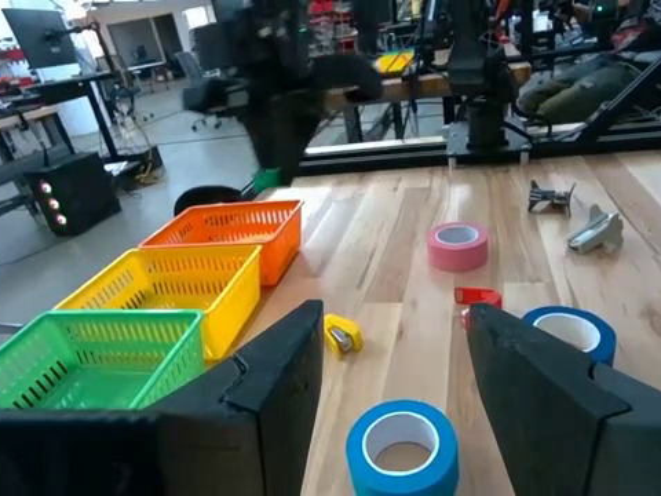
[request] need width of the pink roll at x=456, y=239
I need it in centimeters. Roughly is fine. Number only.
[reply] 6
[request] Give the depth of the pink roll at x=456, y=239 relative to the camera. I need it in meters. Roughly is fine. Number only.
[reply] 0.47
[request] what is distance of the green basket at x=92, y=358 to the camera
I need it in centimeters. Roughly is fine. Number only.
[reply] 37
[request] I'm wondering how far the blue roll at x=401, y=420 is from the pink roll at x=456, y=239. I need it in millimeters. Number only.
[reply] 245
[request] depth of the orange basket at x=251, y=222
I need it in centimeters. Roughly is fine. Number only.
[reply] 54
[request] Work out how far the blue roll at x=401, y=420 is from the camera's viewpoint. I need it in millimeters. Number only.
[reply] 263
